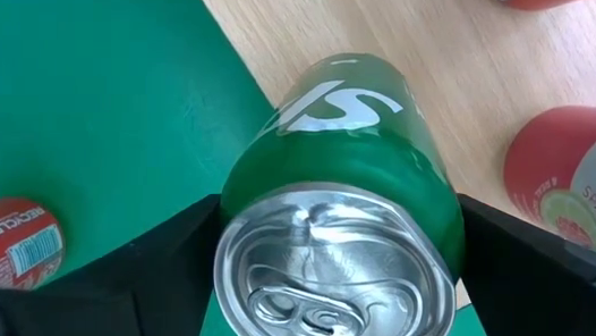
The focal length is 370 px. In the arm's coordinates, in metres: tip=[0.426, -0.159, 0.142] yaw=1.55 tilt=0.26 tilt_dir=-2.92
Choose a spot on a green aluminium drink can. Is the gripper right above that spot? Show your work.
Green aluminium drink can: pixel (341, 245)
Where the gripper would land: (343, 214)
Offset right in the picture ~ -0.002 m
Offset up in the picture ~ 0.003 m
Picture right, in the arm's axes = (cos(yaw), sin(yaw)) = (cos(1.55), sin(1.55)) = (0.021, 1.000)
Picture up, in the arm's axes = (-sin(yaw), cos(yaw)) = (-1.000, 0.021)
Move = offset right * picture right + offset up * picture up = -0.002 * (0.021, 1.000) + 0.003 * (-1.000, 0.021) = (-0.003, -0.002) m
Goal = tip + move = (0.426, -0.159) + (-0.003, -0.002) = (0.423, -0.161) m
Length of the move = sqrt((-0.003)**2 + (-0.002)**2) = 0.004 m
Lined up (within 0.02 m)? 0.004 < 0.02, so yes
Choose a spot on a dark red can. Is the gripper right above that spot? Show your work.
Dark red can: pixel (5, 234)
Where the gripper would land: (343, 214)
Offset right in the picture ~ -0.191 m
Offset up in the picture ~ -0.041 m
Picture right, in the arm's axes = (cos(yaw), sin(yaw)) = (cos(1.55), sin(1.55)) = (0.021, 1.000)
Picture up, in the arm's axes = (-sin(yaw), cos(yaw)) = (-1.000, 0.021)
Move = offset right * picture right + offset up * picture up = -0.191 * (0.021, 1.000) + (-0.041) * (-1.000, 0.021) = (0.037, -0.192) m
Goal = tip + move = (0.426, -0.159) + (0.037, -0.192) = (0.463, -0.351) m
Length of the move = sqrt(0.037**2 + (-0.192)**2) = 0.196 m
Lined up (within 0.02 m)? 0.196 >= 0.02, so no
